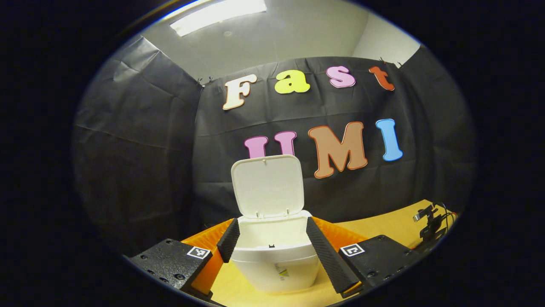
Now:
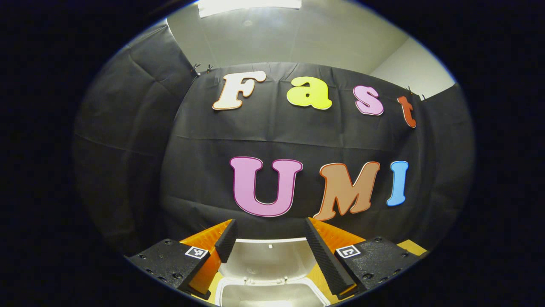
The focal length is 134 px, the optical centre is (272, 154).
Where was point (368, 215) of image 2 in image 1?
[368, 171]
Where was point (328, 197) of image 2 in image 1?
[321, 154]
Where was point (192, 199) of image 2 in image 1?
[220, 179]
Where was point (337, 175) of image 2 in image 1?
[324, 135]
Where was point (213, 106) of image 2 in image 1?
[223, 108]
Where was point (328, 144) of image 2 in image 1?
[312, 116]
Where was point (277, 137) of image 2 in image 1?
[274, 118]
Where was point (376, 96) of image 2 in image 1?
[347, 72]
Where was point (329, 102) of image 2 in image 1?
[308, 85]
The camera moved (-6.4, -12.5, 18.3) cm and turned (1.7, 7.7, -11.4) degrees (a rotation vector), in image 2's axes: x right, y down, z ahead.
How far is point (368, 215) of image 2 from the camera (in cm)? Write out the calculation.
Same point in image 1: (368, 171)
Lens distortion: too large to triangulate
Depth ≈ 46.7 cm
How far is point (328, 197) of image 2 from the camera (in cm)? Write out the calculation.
Same point in image 1: (321, 154)
Lens distortion: too large to triangulate
Depth ≈ 48.1 cm
